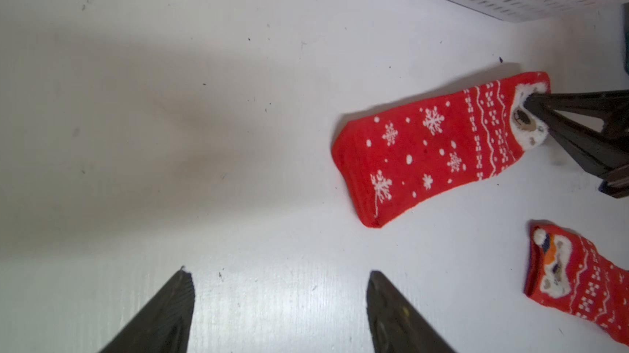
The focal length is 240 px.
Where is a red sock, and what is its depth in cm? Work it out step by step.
Location: (438, 143)
Edge pixels: (432, 98), (469, 182)
Size in the image = sqrt((469 - 432)^2 + (182 - 98)^2) = 92 px
Physical size ≈ 7.6 cm
Distance from the camera = focal length * physical size / size in the image = 240 * 7.6 / 92 = 19.8 cm
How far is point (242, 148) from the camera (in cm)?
16.3
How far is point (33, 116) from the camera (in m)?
0.13
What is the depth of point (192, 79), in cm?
15.5
